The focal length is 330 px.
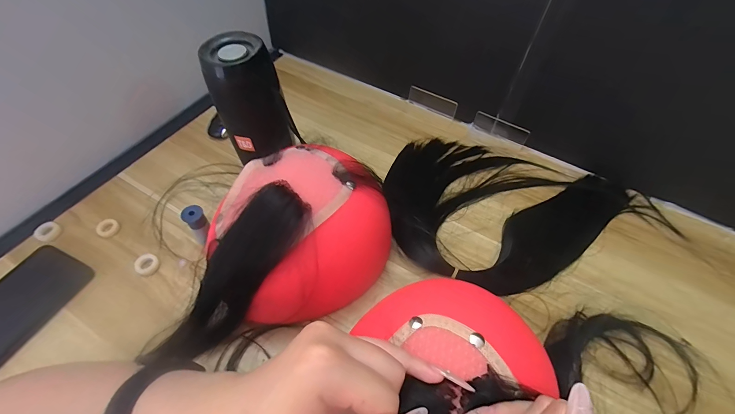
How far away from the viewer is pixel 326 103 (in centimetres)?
52.0

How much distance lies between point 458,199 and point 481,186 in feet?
0.14

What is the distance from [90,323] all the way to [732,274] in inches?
28.34

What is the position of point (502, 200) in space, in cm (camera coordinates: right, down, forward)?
(18.1, -0.9, 44.4)

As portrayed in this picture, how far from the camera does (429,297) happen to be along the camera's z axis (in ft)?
0.92

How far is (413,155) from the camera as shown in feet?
1.59

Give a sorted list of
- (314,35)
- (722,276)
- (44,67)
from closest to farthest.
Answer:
1. (44,67)
2. (722,276)
3. (314,35)

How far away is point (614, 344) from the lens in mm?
339

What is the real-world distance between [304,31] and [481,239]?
511 millimetres

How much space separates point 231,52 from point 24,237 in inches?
13.45

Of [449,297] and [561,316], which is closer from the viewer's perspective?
[449,297]

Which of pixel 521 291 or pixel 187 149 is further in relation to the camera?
pixel 187 149

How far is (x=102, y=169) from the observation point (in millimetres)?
451

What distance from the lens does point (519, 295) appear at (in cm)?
36.6

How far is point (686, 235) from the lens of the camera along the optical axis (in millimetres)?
423

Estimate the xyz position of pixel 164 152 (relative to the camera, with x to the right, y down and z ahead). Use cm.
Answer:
(-29.0, -7.8, 47.2)

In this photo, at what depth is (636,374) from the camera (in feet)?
1.06

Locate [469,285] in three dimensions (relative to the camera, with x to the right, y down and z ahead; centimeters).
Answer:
(8.9, 6.9, 29.0)

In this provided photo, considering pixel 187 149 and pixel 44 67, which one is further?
pixel 187 149

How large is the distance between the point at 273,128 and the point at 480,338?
27.3cm

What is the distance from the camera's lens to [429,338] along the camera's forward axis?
0.22m

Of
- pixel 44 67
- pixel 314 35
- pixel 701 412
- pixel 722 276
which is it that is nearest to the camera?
pixel 44 67

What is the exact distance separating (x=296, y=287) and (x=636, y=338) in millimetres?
350
